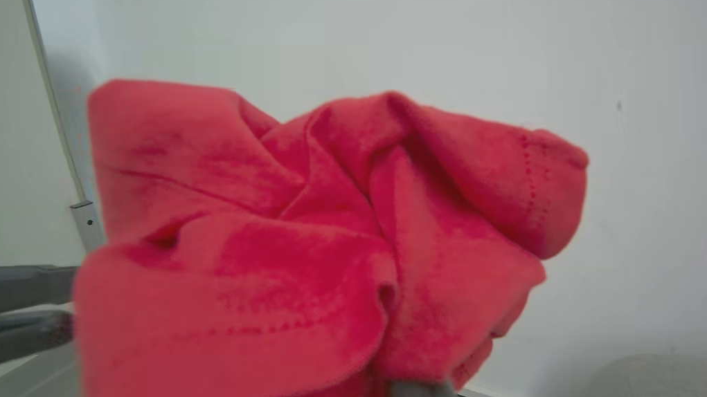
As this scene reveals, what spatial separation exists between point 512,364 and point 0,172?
1029mm

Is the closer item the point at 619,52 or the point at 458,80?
the point at 619,52

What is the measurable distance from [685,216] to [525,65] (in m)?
0.285

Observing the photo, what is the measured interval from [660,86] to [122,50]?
3.341ft

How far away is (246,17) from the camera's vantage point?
63.6 centimetres

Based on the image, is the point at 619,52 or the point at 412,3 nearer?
the point at 619,52

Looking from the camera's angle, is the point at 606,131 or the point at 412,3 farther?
the point at 412,3

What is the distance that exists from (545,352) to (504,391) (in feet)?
0.421

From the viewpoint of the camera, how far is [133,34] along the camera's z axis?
78.8 centimetres

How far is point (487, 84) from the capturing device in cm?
48.1

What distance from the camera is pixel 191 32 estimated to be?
2.321 feet

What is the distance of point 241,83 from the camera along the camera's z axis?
0.686 m

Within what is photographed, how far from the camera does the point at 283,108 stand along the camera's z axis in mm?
656

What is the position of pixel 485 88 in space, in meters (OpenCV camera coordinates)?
(0.184, -0.153, 0.483)

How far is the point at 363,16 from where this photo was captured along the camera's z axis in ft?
1.761

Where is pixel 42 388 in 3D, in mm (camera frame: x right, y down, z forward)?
(-686, 416, 703)

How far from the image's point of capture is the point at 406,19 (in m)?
0.508

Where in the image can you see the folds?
(314, 268)
